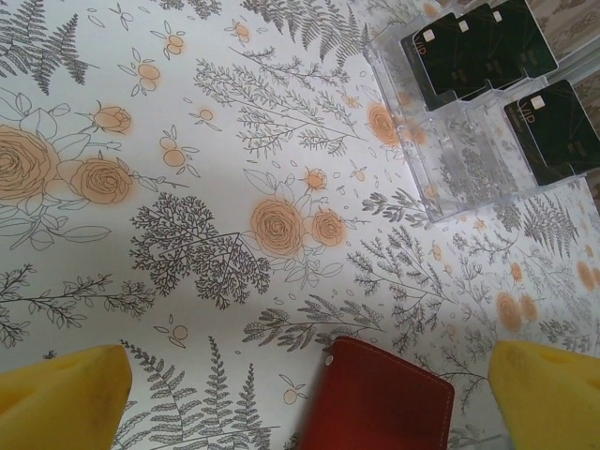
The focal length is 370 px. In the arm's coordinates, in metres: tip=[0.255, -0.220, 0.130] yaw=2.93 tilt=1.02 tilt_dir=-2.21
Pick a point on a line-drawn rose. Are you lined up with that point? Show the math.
Line-drawn rose: pixel (28, 158)
Where the gripper would land if lowered straight down: (180, 377)
Gap right in the picture ≈ -0.087 m
Gap up in the picture ≈ 0.098 m
Picture right, in the arm's axes = (cos(yaw), sin(yaw)) = (cos(2.93), sin(2.93)) = (-0.978, 0.210)
Picture up, in the arm's axes = (-sin(yaw), cos(yaw)) = (-0.210, -0.978)
Move = gap right × picture right + gap up × picture up = -0.087 × (-0.978, 0.210) + 0.098 × (-0.210, -0.978) = (0.065, -0.114) m
New position = tip + move = (0.255, -0.220) + (0.065, -0.114) = (0.320, -0.334) m
Distance to move = √(0.065² + (-0.114)²) = 0.131 m
Lined up (within 0.02 m)? 0.131 ≥ 0.02, so no
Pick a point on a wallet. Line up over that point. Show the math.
Wallet: pixel (376, 400)
Where the gripper would land if lowered straight down: (180, 377)
Gap right in the picture ≈ 0.111 m
Gap up in the picture ≈ -0.012 m
Picture right, in the arm's axes = (cos(yaw), sin(yaw)) = (cos(2.93), sin(2.93)) = (-0.978, 0.210)
Picture up, in the arm's axes = (-sin(yaw), cos(yaw)) = (-0.210, -0.978)
Move = gap right × picture right + gap up × picture up = 0.111 × (-0.978, 0.210) + (-0.012) × (-0.210, -0.978) = (-0.106, 0.035) m
New position = tip + move = (0.255, -0.220) + (-0.106, 0.035) = (0.149, -0.185) m
Distance to move = √((-0.106)² + 0.035²) = 0.112 m
Already lined up (within 0.02 m)? 0.112 ≥ 0.02, so no
